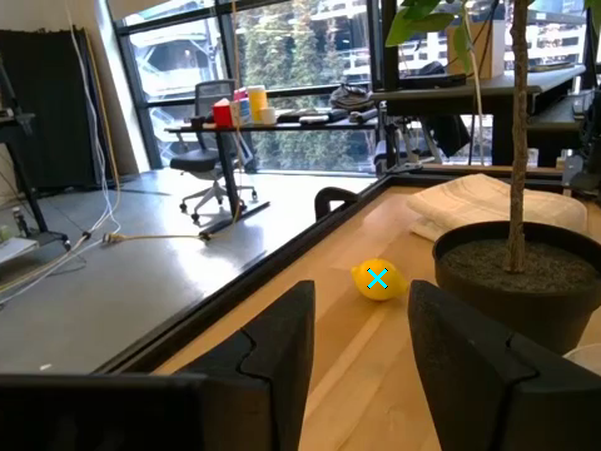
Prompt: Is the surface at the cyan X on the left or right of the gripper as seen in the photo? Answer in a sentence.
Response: To bring the tool in line with the surface at the cyan X, nudge it right.

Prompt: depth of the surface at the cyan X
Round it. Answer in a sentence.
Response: The camera is separated from the surface at the cyan X by 0.42 m.

